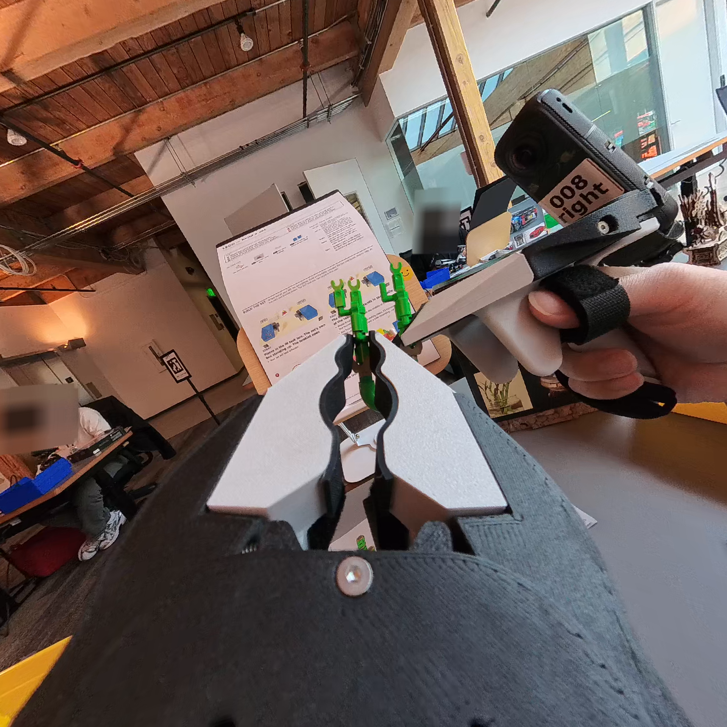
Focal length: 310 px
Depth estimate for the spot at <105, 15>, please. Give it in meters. around 2.076 m
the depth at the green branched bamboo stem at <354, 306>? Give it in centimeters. around 14.3 cm
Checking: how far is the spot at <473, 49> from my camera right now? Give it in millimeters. around 3715 mm
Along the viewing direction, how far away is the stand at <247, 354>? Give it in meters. around 0.534 m
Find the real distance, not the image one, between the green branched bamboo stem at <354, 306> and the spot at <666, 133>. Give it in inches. around 274.8 in
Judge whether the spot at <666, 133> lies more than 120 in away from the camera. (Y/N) Y
